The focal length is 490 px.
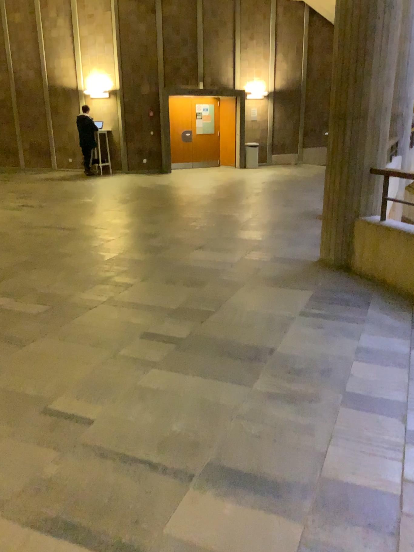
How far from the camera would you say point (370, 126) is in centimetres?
420

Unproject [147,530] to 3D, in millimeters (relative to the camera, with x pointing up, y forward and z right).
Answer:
(-877, 1671, -206)

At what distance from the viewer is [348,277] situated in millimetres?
4404

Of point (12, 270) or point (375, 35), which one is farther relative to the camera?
point (12, 270)

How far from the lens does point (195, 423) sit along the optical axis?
7.48ft

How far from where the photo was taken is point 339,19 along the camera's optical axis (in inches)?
166

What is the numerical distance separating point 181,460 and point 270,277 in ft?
8.36

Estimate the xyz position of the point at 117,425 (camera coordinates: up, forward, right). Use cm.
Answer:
(-70, 227, -42)

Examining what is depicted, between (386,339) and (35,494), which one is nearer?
(35,494)

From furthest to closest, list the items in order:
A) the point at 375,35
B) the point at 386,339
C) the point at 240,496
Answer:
the point at 375,35
the point at 386,339
the point at 240,496

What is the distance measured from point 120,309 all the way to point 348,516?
2.33 m

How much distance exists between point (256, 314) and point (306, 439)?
1.48 meters

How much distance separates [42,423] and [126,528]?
2.63 ft

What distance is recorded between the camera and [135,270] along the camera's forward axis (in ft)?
15.0

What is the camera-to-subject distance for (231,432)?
2205mm

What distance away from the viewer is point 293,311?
142 inches

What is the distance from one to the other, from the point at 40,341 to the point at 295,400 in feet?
5.55

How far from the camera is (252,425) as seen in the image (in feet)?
7.40

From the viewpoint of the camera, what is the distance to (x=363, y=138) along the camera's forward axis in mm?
4212

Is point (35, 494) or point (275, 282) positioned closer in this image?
point (35, 494)

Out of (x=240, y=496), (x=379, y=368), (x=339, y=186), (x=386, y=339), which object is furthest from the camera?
(x=339, y=186)

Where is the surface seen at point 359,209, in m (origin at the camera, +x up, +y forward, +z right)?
(0.60, 4.38, 1.38)

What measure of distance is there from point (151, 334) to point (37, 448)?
1239 mm
